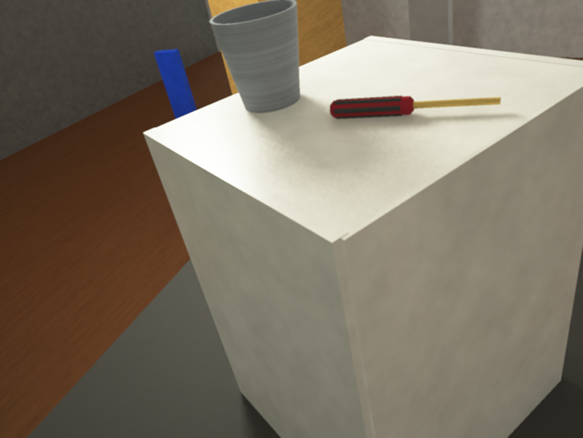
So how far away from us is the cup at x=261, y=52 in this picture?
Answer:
Roughly 46.7 cm from the viewpoint.
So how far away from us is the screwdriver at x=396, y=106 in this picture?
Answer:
Roughly 43.2 cm from the viewpoint.
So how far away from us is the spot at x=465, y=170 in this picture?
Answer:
Roughly 36.1 cm from the viewpoint.
